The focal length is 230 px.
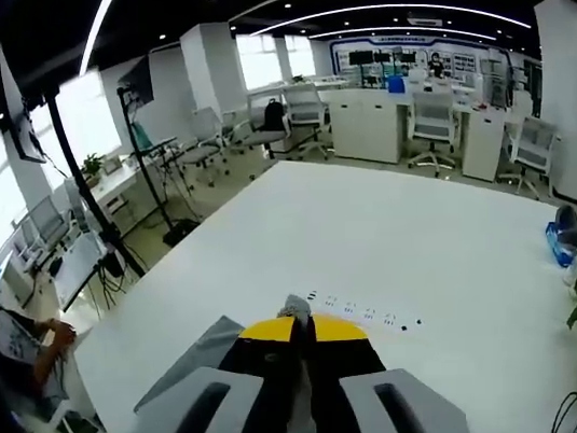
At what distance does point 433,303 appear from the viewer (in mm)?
370

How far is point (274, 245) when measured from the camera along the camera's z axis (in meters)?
0.615

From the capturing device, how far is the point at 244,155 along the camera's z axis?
11.490 ft

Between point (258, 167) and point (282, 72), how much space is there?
420.3cm

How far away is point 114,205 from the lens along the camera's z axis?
10.461 ft

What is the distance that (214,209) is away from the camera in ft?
7.635

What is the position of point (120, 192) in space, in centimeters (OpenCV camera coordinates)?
(-147.7, -20.8, 160.1)

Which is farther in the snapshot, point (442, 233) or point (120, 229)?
point (120, 229)

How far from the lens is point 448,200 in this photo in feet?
1.984

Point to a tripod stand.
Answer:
[101,211]

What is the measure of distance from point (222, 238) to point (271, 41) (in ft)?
21.284

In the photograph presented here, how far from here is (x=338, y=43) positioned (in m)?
5.435

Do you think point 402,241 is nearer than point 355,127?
Yes

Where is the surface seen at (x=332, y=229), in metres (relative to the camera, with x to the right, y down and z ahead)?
(0.120, 0.037, 0.616)

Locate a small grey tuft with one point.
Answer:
(293,308)

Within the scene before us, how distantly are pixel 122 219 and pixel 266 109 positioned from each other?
2565mm

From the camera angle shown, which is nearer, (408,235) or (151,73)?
(408,235)

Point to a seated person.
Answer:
(16, 340)

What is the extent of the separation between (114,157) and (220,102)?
7.441ft

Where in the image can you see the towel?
[193,366]

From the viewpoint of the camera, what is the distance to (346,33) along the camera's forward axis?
16.737 ft
